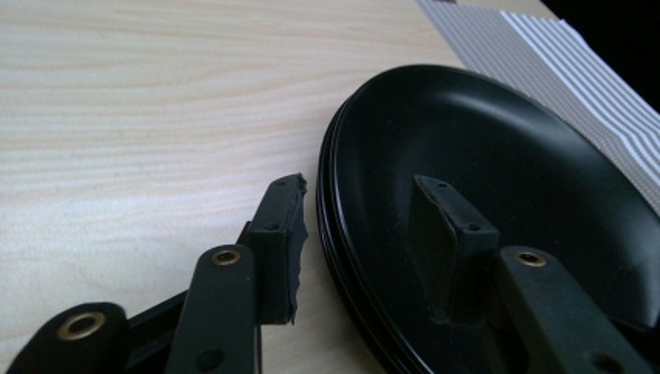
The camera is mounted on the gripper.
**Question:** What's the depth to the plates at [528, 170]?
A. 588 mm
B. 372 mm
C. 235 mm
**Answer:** C

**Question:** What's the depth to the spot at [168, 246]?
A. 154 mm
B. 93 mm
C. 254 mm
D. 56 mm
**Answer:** A

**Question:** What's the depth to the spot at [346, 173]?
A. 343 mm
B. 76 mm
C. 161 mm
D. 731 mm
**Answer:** C

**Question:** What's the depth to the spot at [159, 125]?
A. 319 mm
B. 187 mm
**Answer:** B

